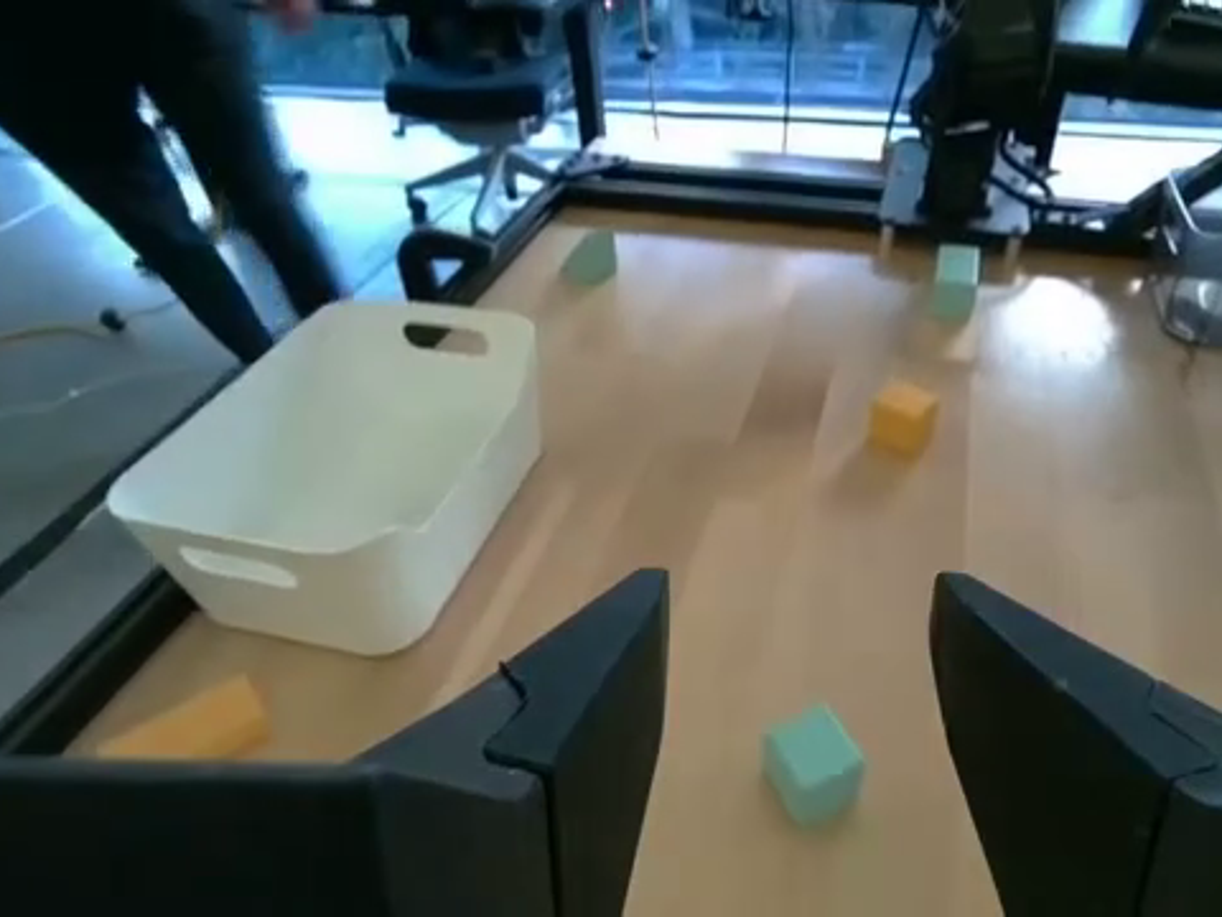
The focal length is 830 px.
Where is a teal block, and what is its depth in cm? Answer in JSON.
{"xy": [955, 258], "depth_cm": 64.4}
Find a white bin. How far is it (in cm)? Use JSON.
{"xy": [316, 500], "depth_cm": 48.7}
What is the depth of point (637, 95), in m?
3.452
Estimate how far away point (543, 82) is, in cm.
253.0
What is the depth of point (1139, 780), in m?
0.061
